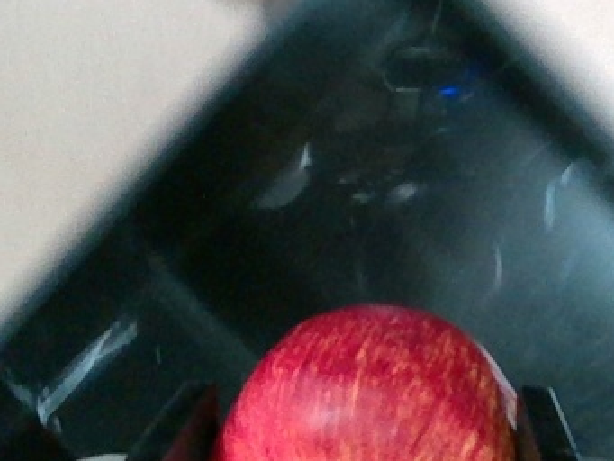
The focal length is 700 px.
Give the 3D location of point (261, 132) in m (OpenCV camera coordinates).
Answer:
(-0.015, -0.035, 0.248)

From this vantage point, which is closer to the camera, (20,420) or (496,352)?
(496,352)

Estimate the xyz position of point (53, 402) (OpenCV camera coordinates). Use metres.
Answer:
(-0.097, 0.066, 0.293)

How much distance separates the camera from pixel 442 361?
0.467 ft

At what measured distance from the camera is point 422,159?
235 mm

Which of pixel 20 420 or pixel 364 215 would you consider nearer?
pixel 364 215

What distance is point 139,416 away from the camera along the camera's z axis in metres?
0.285

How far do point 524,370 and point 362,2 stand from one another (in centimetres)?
14.0

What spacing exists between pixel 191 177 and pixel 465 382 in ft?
0.483

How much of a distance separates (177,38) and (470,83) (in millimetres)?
103

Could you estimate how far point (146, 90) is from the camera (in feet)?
0.837

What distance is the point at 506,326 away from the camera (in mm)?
242

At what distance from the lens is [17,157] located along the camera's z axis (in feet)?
0.898

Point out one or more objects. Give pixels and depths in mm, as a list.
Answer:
- apple (362, 449): 130 mm

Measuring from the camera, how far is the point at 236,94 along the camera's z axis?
247 mm

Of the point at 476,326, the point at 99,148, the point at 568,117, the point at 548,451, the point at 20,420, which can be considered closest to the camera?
the point at 548,451

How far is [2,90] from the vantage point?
26.9 cm

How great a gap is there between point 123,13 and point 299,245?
0.102 m
